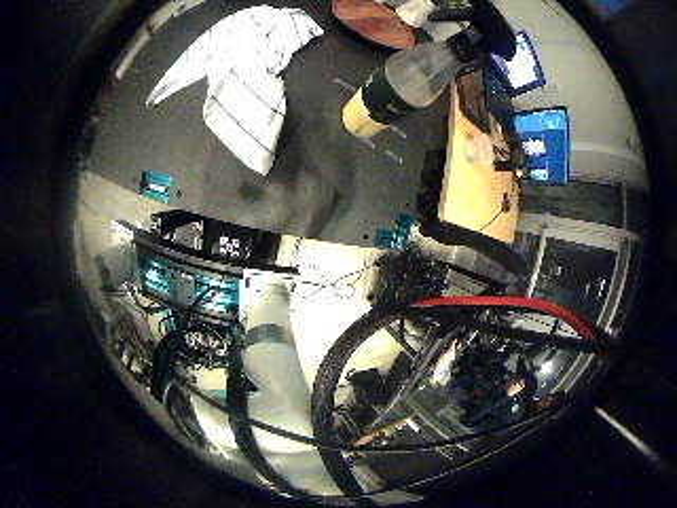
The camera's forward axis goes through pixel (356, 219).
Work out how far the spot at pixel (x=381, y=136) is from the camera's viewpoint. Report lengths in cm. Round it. 33 centimetres.
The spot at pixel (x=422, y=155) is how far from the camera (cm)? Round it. 39 centimetres.
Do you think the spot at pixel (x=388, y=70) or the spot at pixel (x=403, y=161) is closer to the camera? The spot at pixel (x=388, y=70).
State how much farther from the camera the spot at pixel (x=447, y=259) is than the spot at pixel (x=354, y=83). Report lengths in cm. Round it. 162 centimetres.
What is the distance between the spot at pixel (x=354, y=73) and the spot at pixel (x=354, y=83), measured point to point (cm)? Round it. 3 centimetres.
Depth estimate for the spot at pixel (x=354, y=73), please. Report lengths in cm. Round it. 28 centimetres.
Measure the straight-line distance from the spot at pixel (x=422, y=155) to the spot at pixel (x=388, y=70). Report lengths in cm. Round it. 27 centimetres.
